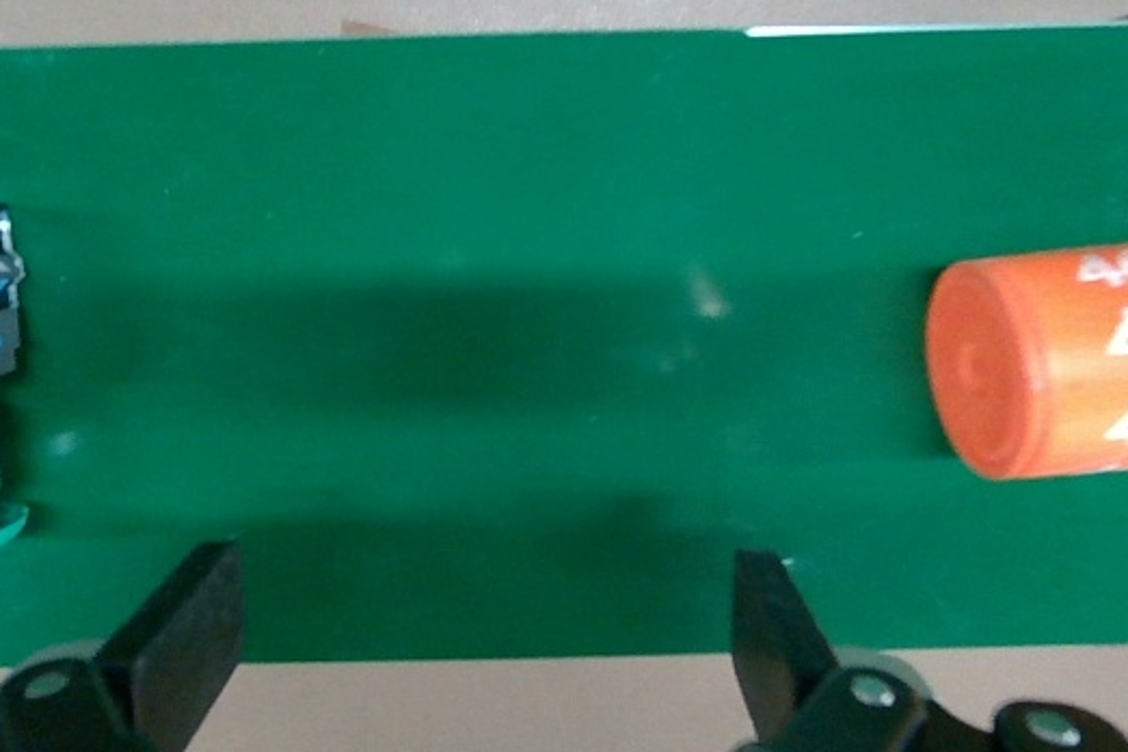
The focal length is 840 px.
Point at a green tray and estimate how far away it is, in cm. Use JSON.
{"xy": [504, 329], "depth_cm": 19.2}
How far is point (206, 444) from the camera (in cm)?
19.6
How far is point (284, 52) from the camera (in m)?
0.184
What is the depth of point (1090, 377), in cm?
15.3
